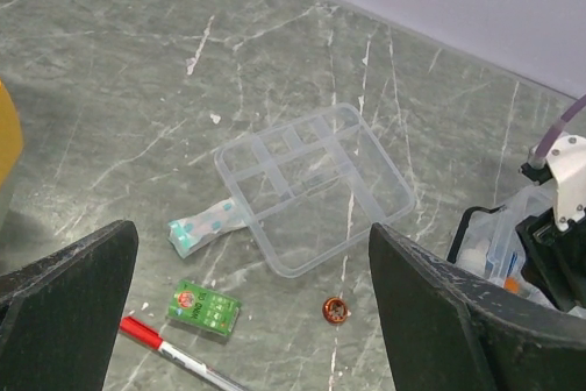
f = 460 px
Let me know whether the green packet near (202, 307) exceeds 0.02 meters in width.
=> yes
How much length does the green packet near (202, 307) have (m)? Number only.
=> 0.061
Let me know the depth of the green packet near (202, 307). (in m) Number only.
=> 0.410
